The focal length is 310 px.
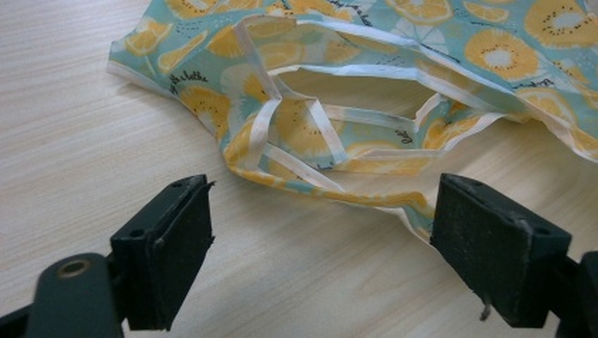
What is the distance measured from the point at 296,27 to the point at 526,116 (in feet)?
0.49

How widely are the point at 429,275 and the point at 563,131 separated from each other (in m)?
0.12

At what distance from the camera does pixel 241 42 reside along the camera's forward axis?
160 mm

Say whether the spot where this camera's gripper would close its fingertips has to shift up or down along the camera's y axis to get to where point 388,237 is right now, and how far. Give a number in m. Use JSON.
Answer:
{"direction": "down", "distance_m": 0.026}

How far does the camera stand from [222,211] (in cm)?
14.5

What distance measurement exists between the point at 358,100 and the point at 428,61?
0.153 ft

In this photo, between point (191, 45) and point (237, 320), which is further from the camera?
point (191, 45)

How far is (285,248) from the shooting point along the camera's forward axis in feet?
0.46

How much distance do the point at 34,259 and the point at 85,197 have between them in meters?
0.03

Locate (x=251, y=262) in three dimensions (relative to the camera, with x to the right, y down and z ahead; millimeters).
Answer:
(-21, 41, 134)

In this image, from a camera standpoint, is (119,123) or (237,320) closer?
(237,320)

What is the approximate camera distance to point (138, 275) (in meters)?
0.07

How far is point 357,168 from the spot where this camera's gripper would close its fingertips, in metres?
0.06

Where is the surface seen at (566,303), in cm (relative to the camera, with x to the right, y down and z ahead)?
(5.3, 2.7, 6.1)

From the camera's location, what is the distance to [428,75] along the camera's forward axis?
18.8cm

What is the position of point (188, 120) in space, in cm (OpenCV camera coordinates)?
(-6.4, -2.8, 17.7)

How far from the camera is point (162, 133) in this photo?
169mm

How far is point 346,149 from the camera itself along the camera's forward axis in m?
0.17

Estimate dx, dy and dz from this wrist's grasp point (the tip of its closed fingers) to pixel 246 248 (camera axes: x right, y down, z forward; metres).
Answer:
(-0.033, 0.028, 0.023)

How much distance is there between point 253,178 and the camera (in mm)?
149

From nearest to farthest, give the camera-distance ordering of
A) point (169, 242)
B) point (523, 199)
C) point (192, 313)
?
point (169, 242), point (192, 313), point (523, 199)

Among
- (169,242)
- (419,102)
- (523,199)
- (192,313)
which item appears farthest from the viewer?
(419,102)

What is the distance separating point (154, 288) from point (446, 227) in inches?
3.16

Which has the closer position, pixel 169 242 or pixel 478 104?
pixel 169 242

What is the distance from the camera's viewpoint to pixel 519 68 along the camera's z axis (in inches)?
8.28

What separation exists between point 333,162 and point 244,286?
0.08 meters

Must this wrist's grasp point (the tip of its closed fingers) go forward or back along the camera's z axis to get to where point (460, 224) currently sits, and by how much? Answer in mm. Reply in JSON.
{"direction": "back", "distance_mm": 29}
